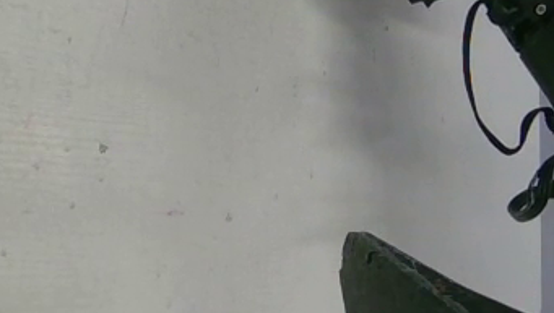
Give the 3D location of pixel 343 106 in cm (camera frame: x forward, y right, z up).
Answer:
(48.4, 4.2, 3.3)

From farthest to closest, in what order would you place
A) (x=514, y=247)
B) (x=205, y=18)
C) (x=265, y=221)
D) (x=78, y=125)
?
(x=514, y=247)
(x=265, y=221)
(x=205, y=18)
(x=78, y=125)

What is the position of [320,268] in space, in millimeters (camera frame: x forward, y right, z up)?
(455, 26, -71)

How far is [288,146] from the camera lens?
434 millimetres

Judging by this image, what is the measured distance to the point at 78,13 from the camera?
0.311 metres

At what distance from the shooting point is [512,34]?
39.6 centimetres

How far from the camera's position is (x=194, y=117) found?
14.52 inches

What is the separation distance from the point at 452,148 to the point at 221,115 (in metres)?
0.285

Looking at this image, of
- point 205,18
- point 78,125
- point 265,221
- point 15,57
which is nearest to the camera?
point 15,57

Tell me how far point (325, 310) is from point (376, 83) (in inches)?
6.55

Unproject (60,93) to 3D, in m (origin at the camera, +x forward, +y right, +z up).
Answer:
(0.302, -0.096, 0.028)

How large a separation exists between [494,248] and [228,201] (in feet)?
1.196

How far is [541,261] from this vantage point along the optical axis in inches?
31.17

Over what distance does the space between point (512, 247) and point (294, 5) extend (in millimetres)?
382

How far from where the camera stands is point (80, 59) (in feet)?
1.021

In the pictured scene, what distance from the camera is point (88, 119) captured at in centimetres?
31.3

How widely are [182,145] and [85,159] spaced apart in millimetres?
64

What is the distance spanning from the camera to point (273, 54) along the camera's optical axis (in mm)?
426

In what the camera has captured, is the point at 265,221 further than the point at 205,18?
Yes

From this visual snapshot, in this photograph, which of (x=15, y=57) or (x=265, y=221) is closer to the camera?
(x=15, y=57)

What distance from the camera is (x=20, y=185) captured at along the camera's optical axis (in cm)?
28.3

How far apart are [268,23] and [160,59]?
0.308 feet
